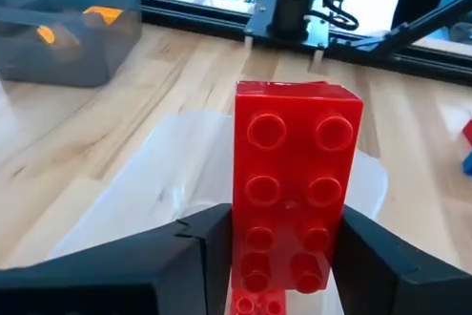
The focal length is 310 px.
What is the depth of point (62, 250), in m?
0.210
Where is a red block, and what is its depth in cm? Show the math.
Pixel: (294, 184)
Edge pixels: (234, 186), (345, 189)
Size in the image = sqrt((345 - 234)^2 + (189 - 186)^2) = 111 px
Actual size ≈ 3.2 cm
Distance from the camera = focal length * actual size / size in the image = 310 * 3.2 / 111 = 8.9 cm
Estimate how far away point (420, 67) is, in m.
0.464
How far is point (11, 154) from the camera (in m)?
0.266
